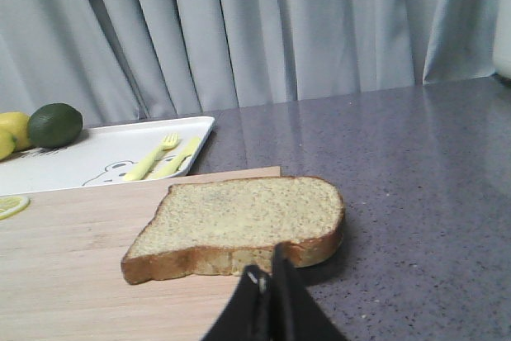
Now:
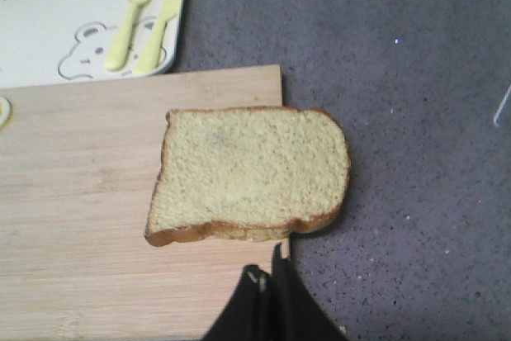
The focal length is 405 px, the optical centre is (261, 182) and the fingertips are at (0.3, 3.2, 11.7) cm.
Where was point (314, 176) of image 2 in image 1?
[306, 214]
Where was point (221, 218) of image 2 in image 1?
[206, 244]
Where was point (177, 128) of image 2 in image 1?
[176, 194]
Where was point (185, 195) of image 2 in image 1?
[172, 232]
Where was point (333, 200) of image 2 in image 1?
[326, 229]
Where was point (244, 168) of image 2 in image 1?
[236, 212]
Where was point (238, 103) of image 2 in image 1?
[237, 177]
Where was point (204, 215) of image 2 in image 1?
[188, 243]
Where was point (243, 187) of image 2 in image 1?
[233, 223]
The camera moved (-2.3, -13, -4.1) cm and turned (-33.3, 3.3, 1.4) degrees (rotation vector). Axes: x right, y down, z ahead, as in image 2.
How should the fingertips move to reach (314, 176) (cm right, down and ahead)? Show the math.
In image 1: (306, 214)
Lens distortion: small
Without the rotation = (306, 214) rotated by (33.3, -3.3, -1.4) degrees = (284, -41)
Disparity in y = -41 - 176 = -217 px
Pixels from centre = -41 - 182 = -223 px
Depth = (focal length · move down - pixels from centre · move ahead) / disparity = (405 · (-13) - (-223) · (-4.1)) / (-217) = (-5265 - 914.3) / (-217) = -6179.3 / (-217) = 28.5 cm
Right of the camera = (x - centre x) · depth / focal length = (314 - 261) · 28.5 / 405 = 3.7 cm
Down from the camera = (y - centre y) · depth / focal length = (176 - 182) · 28.5 / 405 = -0.4 cm
From the fingertips = (right, down, depth) - fingertips = (3.7, -0.4, 28.5) - (0.3, 3.2, 11.7) = (3.4, -3.6, 16.8) cm
If I closed now, would that point be between the fingertips? no
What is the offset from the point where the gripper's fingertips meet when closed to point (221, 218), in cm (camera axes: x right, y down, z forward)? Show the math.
In image 1: (206, 244)
Lens distortion: small
Without the rotation = (206, 244) rotated by (33.3, -3.3, -1.4) degrees = (174, -2)
Disparity in y = -2 - 218 = -220 px
Pixels from centre = -2 - 182 = -184 px
Depth = (focal length · move down - pixels from centre · move ahead) / disparity = (405 · (-13) - (-184) · (-4.1)) / (-220) = (-5265 - 754.4) / (-220) = -6019.4 / (-220) = 27.4 cm
Right of the camera = (x - centre x) · depth / focal length = (221 - 261) · 27.4 / 405 = -2.7 cm
Down from the camera = (y - centre y) · depth / focal length = (218 - 182) · 27.4 / 405 = 2.4 cm
From the fingertips = (right, down, depth) - fingertips = (-2.7, 2.4, 27.4) - (0.3, 3.2, 11.7) = (-3.0, -0.8, 15.7) cm
If I closed now, would that point be between the fingertips? no
